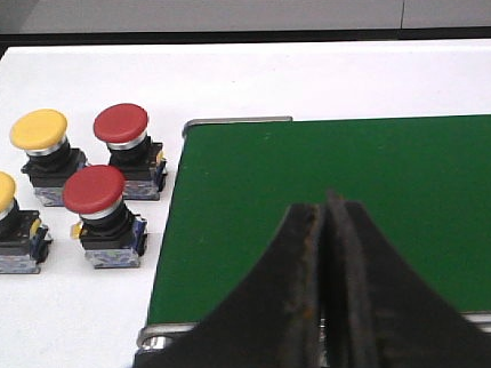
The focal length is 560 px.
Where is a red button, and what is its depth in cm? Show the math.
Pixel: (121, 124)
Edge pixels: (94, 123), (147, 123)
Apparent size = 147 - 94 = 53 px
True size ≈ 3.7 cm
Distance = focal length * true size / apparent size = 560 * 3.7 / 53 = 39.1 cm
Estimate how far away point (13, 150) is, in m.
0.481
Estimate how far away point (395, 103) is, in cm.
51.4
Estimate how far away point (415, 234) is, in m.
0.331
